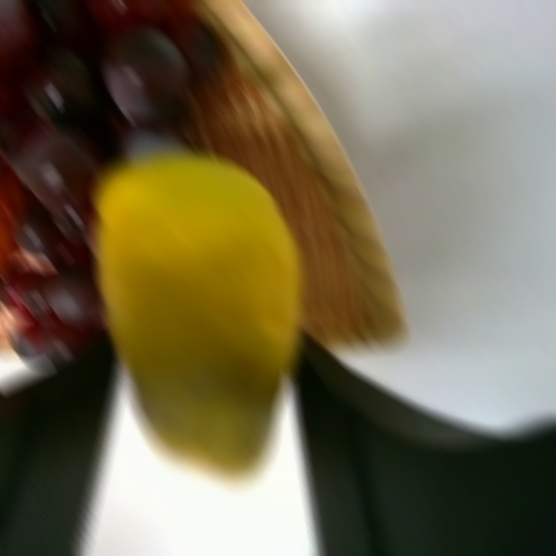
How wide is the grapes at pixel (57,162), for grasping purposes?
About 2.0 centimeters.

